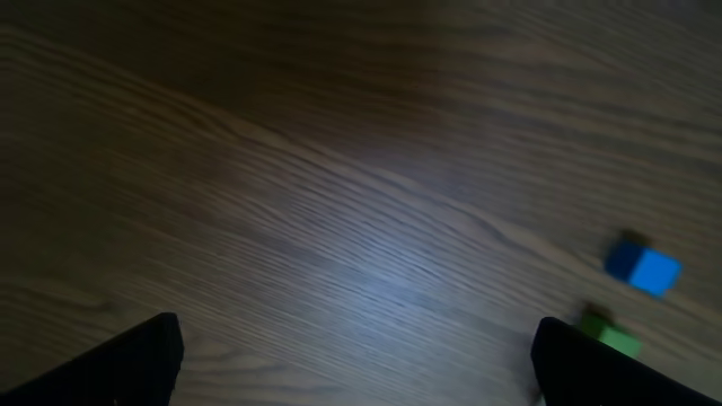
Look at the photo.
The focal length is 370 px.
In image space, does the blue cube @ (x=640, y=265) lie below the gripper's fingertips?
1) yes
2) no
2) no
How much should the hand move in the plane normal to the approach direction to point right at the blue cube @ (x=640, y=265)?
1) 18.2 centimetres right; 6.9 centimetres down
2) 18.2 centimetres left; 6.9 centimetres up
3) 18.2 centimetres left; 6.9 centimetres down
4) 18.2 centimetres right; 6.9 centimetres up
1) 18.2 centimetres right; 6.9 centimetres down
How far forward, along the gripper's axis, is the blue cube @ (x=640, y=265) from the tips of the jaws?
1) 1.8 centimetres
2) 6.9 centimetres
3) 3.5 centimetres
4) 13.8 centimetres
4) 13.8 centimetres
